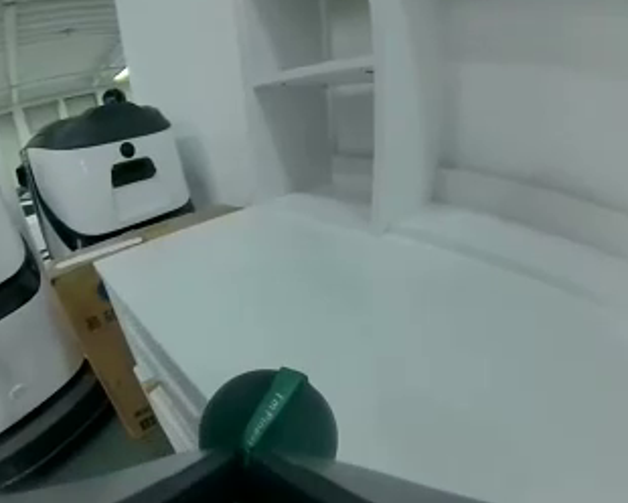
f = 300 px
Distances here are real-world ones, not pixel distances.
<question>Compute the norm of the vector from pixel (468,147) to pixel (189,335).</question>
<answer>59.4 centimetres</answer>
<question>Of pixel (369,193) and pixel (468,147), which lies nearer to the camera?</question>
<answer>Pixel (468,147)</answer>
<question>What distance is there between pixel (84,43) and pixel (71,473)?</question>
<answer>507.6 centimetres</answer>
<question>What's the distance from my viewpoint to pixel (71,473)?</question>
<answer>65.3 centimetres</answer>
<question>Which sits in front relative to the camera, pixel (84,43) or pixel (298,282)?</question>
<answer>Pixel (298,282)</answer>
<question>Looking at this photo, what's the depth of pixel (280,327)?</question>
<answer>28.3 centimetres</answer>
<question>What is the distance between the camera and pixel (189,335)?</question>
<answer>26.5 centimetres</answer>
